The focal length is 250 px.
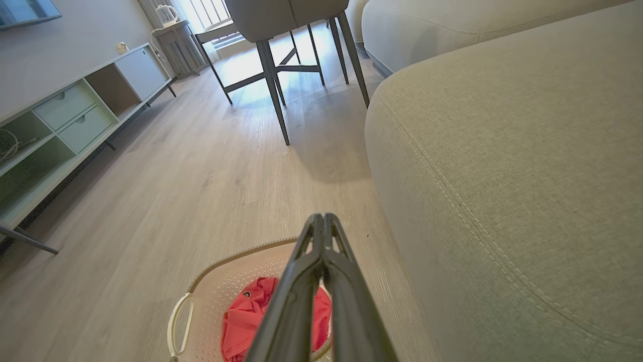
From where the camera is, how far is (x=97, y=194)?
1374mm

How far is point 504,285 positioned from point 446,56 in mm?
380

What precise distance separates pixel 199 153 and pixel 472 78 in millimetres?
1335

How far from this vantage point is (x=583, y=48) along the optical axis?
297 mm

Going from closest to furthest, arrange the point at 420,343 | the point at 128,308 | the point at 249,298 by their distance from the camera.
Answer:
the point at 420,343 → the point at 249,298 → the point at 128,308

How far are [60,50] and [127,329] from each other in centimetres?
230.6

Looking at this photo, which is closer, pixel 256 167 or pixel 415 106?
pixel 415 106

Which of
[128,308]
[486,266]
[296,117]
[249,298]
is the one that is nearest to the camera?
[486,266]

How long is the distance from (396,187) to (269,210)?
54.0 cm

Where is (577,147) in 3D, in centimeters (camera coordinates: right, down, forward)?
(22.1, -2.7, 20.6)

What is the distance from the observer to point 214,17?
293.6 cm

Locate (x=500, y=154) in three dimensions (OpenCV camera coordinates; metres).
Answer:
(0.175, -0.024, 0.239)

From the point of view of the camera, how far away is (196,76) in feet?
9.852

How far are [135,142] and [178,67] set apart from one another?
143.9cm

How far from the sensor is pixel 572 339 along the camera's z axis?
157 mm

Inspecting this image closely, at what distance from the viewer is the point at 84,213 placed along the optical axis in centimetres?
125.5

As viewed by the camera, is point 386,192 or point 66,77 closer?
point 386,192

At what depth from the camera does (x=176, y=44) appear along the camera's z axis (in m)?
2.682

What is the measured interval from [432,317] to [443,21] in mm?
733

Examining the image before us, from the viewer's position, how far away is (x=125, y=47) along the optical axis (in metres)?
2.301

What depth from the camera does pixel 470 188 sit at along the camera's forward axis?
0.810 feet

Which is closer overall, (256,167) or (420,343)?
(420,343)

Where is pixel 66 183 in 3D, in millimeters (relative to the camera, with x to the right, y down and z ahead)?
(-1745, 35, 1637)
